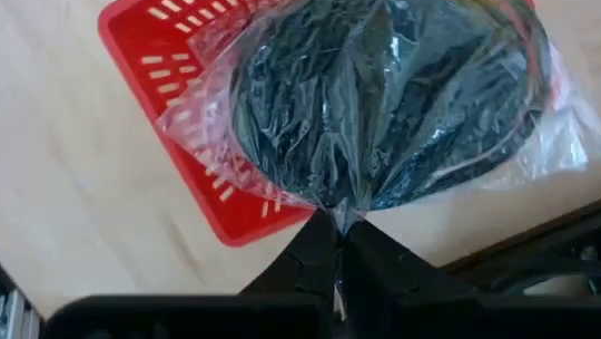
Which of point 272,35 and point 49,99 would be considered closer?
point 272,35

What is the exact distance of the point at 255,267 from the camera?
0.766 ft

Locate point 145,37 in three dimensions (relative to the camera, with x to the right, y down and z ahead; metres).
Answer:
(-0.067, -0.057, 0.154)

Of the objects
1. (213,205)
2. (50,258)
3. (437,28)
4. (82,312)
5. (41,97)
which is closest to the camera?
(82,312)

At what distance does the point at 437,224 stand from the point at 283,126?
15.0 centimetres

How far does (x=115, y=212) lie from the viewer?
228 mm

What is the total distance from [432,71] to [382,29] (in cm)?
1.8

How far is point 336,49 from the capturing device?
0.332 ft

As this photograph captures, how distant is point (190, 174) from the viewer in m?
0.155

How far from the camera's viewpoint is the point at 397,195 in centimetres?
10.0

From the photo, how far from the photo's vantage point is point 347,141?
3.91 inches

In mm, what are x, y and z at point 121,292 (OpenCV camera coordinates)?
(-121, 83, 245)

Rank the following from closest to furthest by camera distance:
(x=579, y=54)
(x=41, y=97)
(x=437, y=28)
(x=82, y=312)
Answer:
(x=82, y=312) → (x=437, y=28) → (x=579, y=54) → (x=41, y=97)

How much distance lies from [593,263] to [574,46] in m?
0.118

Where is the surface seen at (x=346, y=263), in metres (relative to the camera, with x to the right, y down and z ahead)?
(0.011, 0.022, 0.086)

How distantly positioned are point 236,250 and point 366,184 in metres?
0.152

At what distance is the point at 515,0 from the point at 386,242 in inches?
3.11

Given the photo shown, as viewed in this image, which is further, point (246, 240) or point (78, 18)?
point (78, 18)

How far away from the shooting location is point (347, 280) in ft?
0.284

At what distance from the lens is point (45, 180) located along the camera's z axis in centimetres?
22.5

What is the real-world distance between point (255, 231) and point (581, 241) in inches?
7.27

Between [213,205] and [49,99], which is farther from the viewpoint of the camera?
[49,99]

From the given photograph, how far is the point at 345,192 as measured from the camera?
0.100m
